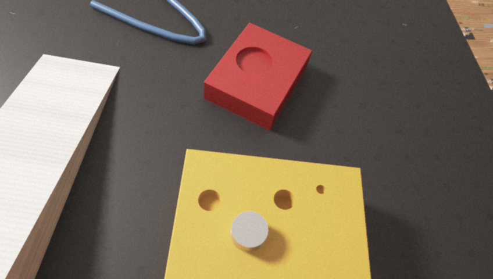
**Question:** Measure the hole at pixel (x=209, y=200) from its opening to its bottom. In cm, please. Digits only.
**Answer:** 0.5

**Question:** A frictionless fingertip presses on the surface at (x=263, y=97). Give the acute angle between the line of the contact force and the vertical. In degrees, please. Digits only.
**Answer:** 0

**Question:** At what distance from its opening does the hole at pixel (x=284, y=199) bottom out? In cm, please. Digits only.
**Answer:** 0.8

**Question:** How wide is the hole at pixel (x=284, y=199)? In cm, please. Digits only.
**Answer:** 1.0

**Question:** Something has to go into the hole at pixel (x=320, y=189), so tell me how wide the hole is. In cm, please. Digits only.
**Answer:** 0.5

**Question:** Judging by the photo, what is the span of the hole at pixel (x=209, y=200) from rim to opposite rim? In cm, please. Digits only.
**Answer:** 1.1

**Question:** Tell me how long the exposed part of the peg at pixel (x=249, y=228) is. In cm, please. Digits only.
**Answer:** 0.8

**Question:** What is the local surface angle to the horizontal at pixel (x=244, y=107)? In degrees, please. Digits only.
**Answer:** 90

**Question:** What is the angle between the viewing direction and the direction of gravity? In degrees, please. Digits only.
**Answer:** 31

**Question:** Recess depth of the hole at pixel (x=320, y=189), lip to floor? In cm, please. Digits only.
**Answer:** 0.3

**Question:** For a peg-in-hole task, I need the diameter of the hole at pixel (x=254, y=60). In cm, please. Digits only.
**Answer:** 2.4

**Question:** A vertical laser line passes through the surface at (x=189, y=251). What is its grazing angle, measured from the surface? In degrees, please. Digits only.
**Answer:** 90

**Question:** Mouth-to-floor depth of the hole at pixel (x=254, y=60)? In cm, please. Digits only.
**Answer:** 0.3

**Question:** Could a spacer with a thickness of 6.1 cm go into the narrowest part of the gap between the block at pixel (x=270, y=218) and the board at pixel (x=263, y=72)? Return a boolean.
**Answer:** false

